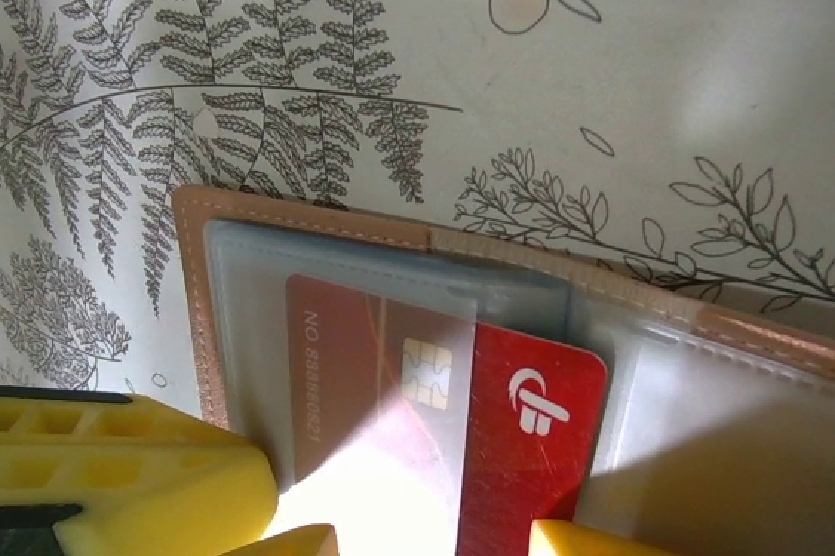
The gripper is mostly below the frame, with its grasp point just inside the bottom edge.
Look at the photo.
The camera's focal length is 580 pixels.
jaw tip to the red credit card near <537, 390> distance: 32 mm
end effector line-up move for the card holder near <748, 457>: right by 40 mm, up by 26 mm
